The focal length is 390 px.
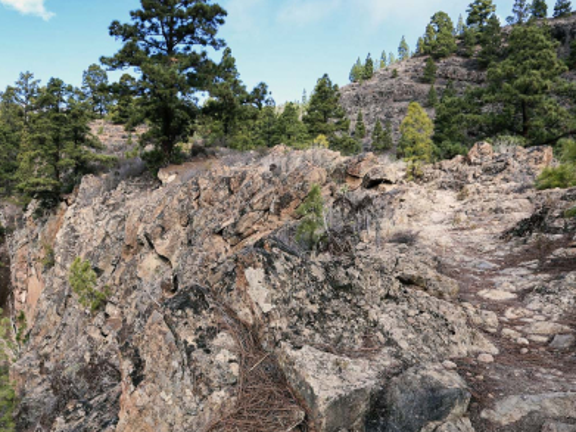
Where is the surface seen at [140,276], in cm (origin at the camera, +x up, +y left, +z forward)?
(-190, 465, 1150)

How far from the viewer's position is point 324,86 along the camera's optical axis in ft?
135

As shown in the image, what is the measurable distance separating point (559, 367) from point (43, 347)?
535 inches

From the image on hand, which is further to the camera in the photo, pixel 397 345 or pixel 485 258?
pixel 485 258

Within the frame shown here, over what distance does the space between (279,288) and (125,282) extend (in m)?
9.07

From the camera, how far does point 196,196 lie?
39.9 feet

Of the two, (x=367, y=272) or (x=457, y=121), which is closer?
(x=367, y=272)

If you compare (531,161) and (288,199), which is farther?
(531,161)

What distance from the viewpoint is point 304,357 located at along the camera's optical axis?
359cm

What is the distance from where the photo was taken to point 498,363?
4.41 metres

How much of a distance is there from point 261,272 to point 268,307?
1.36 ft

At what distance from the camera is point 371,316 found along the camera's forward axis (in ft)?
14.9

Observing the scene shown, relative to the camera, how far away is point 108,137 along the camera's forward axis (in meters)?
33.9

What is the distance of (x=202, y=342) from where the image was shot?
374 cm

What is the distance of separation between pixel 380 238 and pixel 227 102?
291 inches

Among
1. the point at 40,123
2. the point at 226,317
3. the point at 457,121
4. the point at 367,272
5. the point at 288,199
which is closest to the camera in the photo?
the point at 226,317

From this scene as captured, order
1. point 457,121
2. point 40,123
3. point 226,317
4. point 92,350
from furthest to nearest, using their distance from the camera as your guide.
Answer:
point 457,121 → point 40,123 → point 92,350 → point 226,317

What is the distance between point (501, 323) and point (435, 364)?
6.27ft

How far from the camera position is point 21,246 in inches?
828

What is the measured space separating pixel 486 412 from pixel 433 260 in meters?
4.48

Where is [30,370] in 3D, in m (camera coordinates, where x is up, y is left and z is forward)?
(-5.03, 8.25, 11.10)

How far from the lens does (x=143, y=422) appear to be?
3.33 m

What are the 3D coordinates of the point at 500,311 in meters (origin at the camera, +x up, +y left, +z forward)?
(-1.17, -2.52, 5.90)
